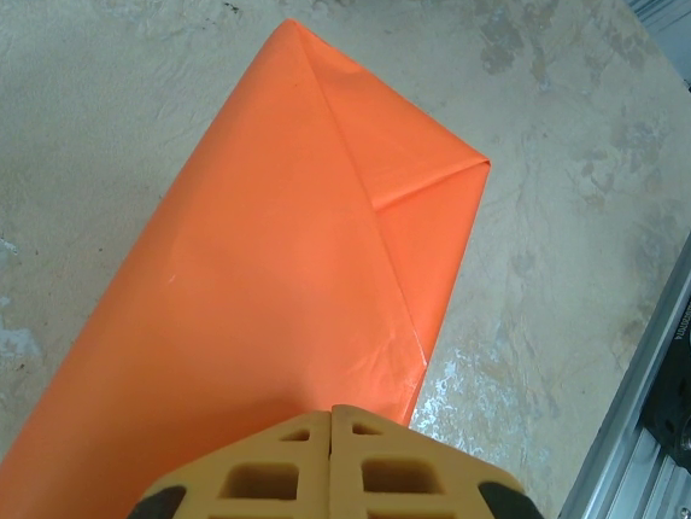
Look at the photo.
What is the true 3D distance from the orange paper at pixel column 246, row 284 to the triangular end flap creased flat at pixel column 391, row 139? around 50 millimetres
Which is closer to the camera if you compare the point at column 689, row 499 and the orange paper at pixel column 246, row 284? the orange paper at pixel column 246, row 284
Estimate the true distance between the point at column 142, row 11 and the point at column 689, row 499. around 500 millimetres
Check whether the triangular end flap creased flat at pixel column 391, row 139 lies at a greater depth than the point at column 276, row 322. yes
